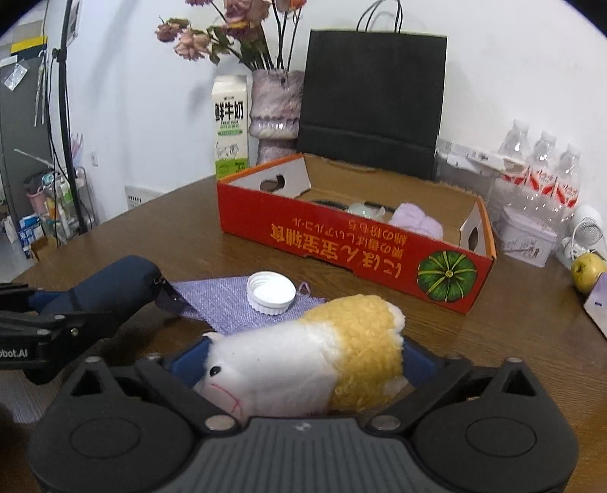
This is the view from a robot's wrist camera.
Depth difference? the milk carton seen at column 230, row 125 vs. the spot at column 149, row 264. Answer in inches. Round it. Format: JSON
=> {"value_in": 12}
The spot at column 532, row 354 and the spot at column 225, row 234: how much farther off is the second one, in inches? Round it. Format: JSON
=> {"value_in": 6}
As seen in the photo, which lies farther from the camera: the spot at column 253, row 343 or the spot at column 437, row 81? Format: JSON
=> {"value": "spot at column 437, row 81"}
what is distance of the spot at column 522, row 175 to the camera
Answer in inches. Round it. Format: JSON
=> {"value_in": 15}
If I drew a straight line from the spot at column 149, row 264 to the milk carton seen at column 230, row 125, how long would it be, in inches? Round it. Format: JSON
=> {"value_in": 17}
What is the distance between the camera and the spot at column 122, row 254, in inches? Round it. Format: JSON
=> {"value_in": 13}
